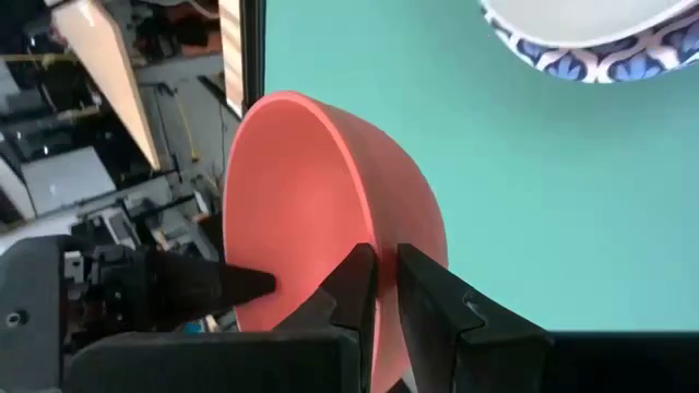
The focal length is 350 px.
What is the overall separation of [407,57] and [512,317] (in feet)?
1.208

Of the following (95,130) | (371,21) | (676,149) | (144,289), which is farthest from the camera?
(95,130)

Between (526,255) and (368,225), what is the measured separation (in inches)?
13.29

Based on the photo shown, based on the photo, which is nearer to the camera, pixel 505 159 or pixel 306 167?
pixel 306 167

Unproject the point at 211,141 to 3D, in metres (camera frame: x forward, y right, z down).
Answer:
(3.225, -1.292, -0.541)

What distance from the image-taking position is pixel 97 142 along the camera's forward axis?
334.9 cm

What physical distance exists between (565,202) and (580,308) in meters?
0.117

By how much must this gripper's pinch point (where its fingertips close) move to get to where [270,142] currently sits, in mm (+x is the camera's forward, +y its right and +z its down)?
(69, -52, -48)

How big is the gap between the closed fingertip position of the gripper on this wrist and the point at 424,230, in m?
0.022

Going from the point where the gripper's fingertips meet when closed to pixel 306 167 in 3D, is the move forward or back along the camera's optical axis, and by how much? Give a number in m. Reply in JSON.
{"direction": "forward", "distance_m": 0.083}

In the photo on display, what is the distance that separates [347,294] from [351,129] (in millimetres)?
62

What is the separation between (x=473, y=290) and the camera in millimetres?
74

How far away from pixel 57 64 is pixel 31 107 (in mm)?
456

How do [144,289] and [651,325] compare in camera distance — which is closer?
[144,289]

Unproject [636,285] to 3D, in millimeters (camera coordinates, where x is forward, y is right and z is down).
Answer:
(307, 249, 75)

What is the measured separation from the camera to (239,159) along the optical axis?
184 mm

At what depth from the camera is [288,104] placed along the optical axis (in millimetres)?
149

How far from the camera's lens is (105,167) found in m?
3.312

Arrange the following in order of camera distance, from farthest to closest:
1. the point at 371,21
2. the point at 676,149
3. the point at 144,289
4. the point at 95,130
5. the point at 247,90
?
the point at 95,130 → the point at 247,90 → the point at 371,21 → the point at 676,149 → the point at 144,289

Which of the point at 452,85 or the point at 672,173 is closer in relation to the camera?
the point at 672,173

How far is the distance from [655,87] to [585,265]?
167mm

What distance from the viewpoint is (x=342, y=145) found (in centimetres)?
10.8

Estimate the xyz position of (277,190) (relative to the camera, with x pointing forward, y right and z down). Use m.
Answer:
(0.201, -0.042, -0.006)

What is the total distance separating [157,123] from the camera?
4.075 meters

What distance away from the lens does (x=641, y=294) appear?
1.003ft

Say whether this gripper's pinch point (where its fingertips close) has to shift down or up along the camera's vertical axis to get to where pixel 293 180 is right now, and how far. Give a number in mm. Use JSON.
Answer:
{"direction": "up", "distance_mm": 30}

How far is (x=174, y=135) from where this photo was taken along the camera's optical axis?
12.858ft
